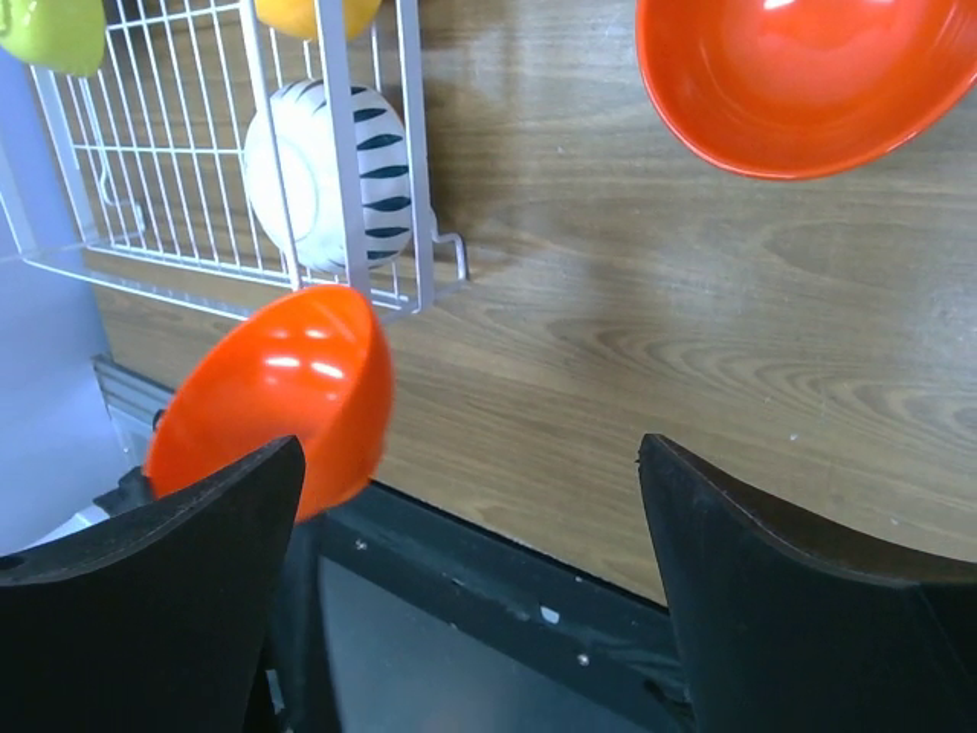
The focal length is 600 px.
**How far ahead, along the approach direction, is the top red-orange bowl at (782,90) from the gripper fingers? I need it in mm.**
About 140 mm

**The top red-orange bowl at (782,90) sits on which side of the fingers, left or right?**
Right

